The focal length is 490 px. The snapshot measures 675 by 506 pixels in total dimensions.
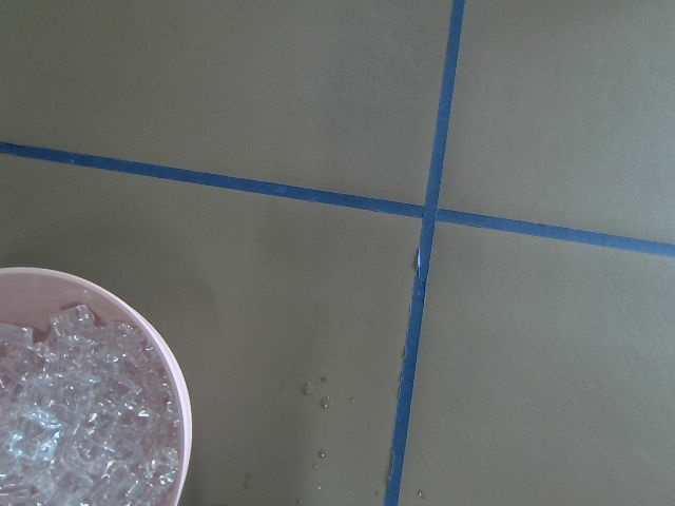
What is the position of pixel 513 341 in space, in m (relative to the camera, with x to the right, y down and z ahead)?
(0.133, 0.068, 0.372)

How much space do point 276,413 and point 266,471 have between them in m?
0.042

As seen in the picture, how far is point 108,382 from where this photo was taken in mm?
324

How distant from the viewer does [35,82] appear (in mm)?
401

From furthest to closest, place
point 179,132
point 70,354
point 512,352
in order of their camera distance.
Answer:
point 179,132 → point 512,352 → point 70,354

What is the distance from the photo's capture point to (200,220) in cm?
38.5

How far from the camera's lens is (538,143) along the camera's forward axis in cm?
39.4

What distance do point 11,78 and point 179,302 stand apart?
0.778 ft

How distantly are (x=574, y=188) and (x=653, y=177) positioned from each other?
6.5cm

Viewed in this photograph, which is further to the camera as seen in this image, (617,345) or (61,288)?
(617,345)

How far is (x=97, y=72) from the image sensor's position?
1.321 feet

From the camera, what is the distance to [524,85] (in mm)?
401

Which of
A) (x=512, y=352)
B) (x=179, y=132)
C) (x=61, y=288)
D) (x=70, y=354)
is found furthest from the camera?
(x=179, y=132)

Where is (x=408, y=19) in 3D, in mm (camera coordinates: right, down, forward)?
(59, -195, 410)

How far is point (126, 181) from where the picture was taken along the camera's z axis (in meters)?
0.389

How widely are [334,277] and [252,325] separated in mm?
73

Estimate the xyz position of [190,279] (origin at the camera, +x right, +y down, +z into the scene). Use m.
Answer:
(-0.115, 0.022, 0.378)

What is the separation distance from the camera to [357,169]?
0.391 m

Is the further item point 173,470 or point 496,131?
point 496,131

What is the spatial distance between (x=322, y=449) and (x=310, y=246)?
15.3 cm

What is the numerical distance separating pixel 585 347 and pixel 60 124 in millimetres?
451

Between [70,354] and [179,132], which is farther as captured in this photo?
[179,132]

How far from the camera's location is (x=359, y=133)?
15.57 inches
